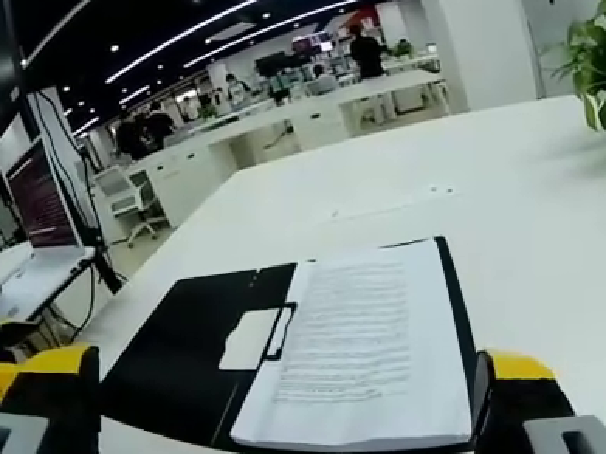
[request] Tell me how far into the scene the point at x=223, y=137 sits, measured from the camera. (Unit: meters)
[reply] 2.69 m.
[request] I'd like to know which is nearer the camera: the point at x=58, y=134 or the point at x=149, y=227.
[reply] The point at x=149, y=227.
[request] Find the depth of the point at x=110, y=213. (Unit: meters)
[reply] 3.10 m.
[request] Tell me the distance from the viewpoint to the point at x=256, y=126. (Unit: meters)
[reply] 2.67 m.
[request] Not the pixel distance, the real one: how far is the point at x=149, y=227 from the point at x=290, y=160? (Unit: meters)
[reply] 2.56 m.
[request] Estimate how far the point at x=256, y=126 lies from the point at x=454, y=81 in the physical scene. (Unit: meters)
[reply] 1.81 m.
